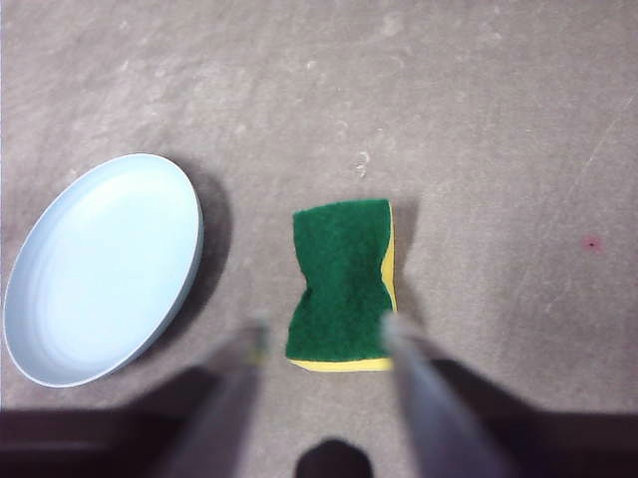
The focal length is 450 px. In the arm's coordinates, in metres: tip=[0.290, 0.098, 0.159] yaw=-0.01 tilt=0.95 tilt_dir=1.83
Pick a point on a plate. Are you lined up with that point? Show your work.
Plate: pixel (105, 268)
Where the gripper would land if lowered straight down: (415, 410)
Gap right in the picture ≈ -0.254 m
Gap up in the picture ≈ 0.126 m
Picture right, in the arm's axes = (cos(yaw), sin(yaw)) = (cos(-0.01), sin(-0.01)) = (1.000, -0.010)
Picture up, in the arm's axes = (-sin(yaw), cos(yaw)) = (0.010, 1.000)
Move = gap right · picture right + gap up · picture up = -0.254 · (1.000, -0.010) + 0.126 · (0.010, 1.000) = (-0.253, 0.129) m
Target = tip + move = (0.290, 0.098) + (-0.253, 0.129) = (0.037, 0.227) m
Length of the move = √((-0.253)² + 0.129²) = 0.284 m
Lined up (within 0.02 m)? 0.284 ≥ 0.02, so no
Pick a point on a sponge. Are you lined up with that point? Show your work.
Sponge: pixel (344, 239)
Where the gripper would land if lowered straight down: (415, 410)
Gap right in the picture ≈ -0.028 m
Gap up in the picture ≈ 0.095 m
Picture right, in the arm's axes = (cos(yaw), sin(yaw)) = (cos(-0.01), sin(-0.01)) = (1.000, -0.010)
Picture up, in the arm's axes = (-sin(yaw), cos(yaw)) = (0.010, 1.000)
Move = gap right · picture right + gap up · picture up = -0.028 · (1.000, -0.010) + 0.095 · (0.010, 1.000) = (-0.027, 0.095) m
Target = tip + move = (0.290, 0.098) + (-0.027, 0.095) = (0.263, 0.193) m
Length of the move = √((-0.027)² + 0.095²) = 0.099 m
Lined up (within 0.02 m)? 0.099 ≥ 0.02, so no
